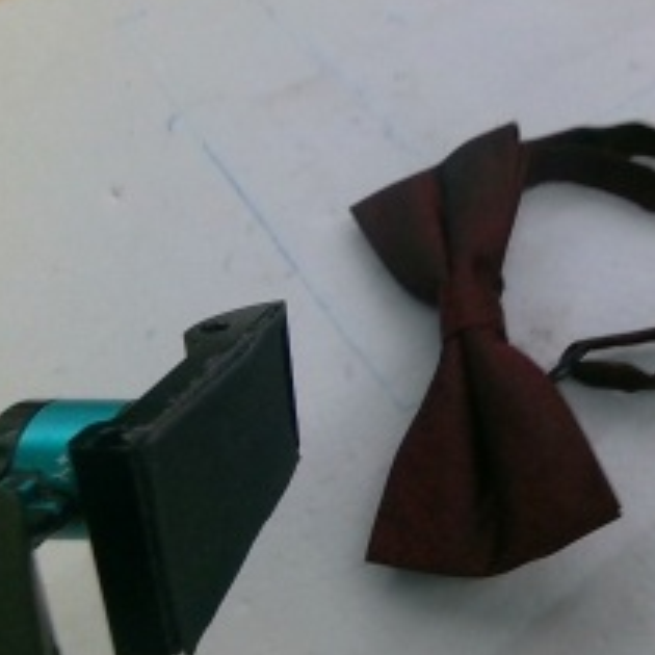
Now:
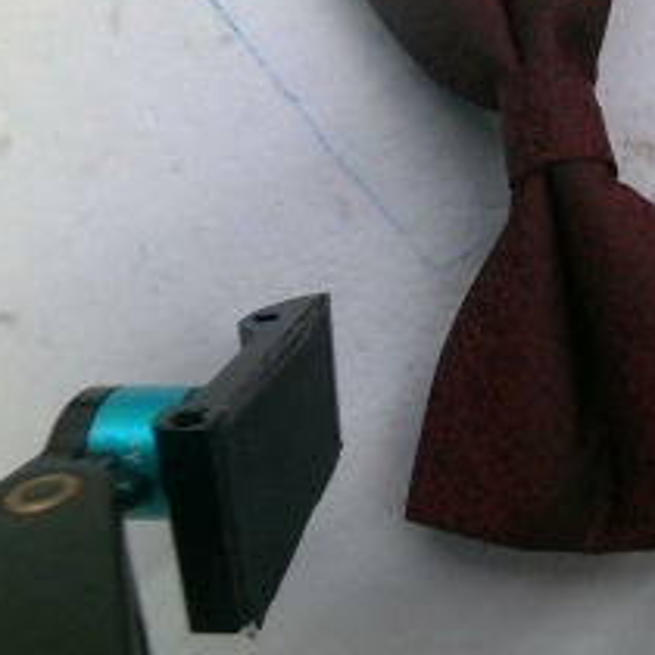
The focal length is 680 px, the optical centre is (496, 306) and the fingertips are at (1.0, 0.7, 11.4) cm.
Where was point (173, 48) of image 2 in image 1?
[256, 280]
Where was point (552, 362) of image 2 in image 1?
[462, 449]
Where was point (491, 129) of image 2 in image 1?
[437, 318]
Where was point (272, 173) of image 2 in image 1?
[306, 350]
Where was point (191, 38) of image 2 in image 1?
[268, 275]
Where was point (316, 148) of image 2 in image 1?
[336, 335]
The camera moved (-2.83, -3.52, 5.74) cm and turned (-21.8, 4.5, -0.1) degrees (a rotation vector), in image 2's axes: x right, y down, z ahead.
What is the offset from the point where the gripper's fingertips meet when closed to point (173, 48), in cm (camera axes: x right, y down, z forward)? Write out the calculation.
Match in image 1: (256, 280)
Lens distortion: small
Corrected for the turn = (256, 280) rotated by (21.8, -4.5, 0.1) degrees = (167, -3)
Parallax in y = -3 - 48 = -51 px
Pixels from centre = -3 - 306 = -309 px
Depth = (focal length * move down - pixels from centre * move ahead) / parallax = (680 * (-3.52) - (-309) * 5.74) / (-51) = (-2393.6 - (-1773.66)) / (-51) = -619.94 / (-51) = 12.2 cm
Right of the camera = (x - centre x) * depth / focal length = (173 - 496) * 12.2 / 680 = -5.8 cm
Down from the camera = (y - centre y) * depth / focal length = (48 - 306) * 12.2 / 680 = -4.6 cm
Offset = (right, down, depth) - fingertips = (-5.8, -4.6, 12.2) - (1.0, 0.7, 11.4) = (-6.8, -5.3, 0.8) cm
If I closed now, would that point be between the fingertips? no
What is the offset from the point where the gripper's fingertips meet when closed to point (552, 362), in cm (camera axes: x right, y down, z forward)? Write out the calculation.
Match in image 1: (462, 449)
Lens distortion: small
Corrected for the turn = (462, 449) rotated by (21.8, -4.5, 0.1) degrees = (408, 187)
Parallax in y = 187 - 362 = -175 px
Pixels from centre = 187 - 306 = -119 px
Depth = (focal length * move down - pixels from centre * move ahead) / parallax = (680 * (-3.52) - (-119) * 5.74) / (-175) = (-2393.6 - (-683.06)) / (-175) = -1710.54 / (-175) = 9.8 cm
Right of the camera = (x - centre x) * depth / focal length = (552 - 496) * 9.8 / 680 = 0.8 cm
Down from the camera = (y - centre y) * depth / focal length = (362 - 306) * 9.8 / 680 = 0.8 cm
Offset = (right, down, depth) - fingertips = (0.8, 0.8, 9.8) - (1.0, 0.7, 11.4) = (-0.2, 0.1, -1.6) cm
If I closed now, would that point be between the fingertips? yes
